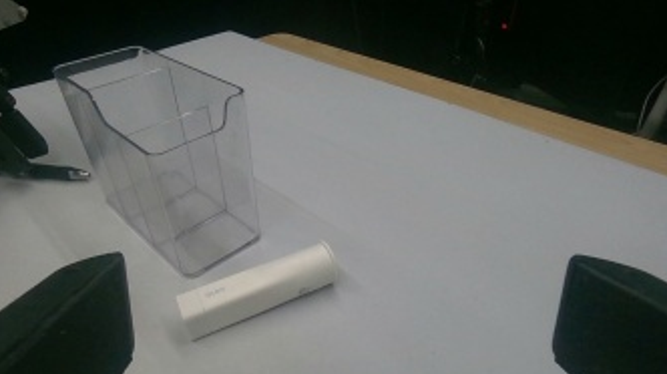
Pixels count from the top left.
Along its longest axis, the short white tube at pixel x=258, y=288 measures 9.2 centimetres.
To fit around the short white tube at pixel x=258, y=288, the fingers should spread 2.4 centimetres.
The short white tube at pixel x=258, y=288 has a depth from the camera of 23.5 centimetres.
